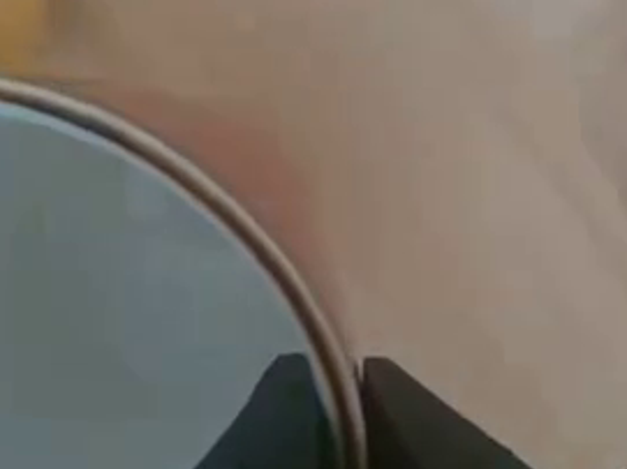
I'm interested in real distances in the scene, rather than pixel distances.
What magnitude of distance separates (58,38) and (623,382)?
0.726 ft

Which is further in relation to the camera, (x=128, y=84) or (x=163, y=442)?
(x=128, y=84)

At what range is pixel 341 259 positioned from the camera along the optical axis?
0.851ft

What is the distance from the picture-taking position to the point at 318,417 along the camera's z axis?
0.09 m

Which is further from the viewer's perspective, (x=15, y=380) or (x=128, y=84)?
(x=128, y=84)

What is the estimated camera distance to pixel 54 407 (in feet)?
0.38

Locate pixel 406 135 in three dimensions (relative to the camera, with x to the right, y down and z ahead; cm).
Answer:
(2.9, -3.1, 24.6)

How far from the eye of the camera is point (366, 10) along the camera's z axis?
242 mm

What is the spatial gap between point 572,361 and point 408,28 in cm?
12.1

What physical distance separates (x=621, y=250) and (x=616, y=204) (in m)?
0.01

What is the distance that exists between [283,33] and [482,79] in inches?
2.54

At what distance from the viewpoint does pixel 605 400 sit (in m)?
0.26

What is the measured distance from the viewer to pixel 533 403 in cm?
25.8

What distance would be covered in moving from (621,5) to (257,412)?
22.1cm

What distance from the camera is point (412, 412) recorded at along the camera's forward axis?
86 mm

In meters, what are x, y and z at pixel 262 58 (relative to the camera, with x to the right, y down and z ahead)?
(-0.017, -0.057, 0.249)

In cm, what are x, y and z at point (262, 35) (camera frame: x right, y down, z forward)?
(-1.7, -6.4, 24.7)

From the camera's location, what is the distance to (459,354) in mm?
259

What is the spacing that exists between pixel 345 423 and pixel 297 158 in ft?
0.55

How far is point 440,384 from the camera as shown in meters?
0.26
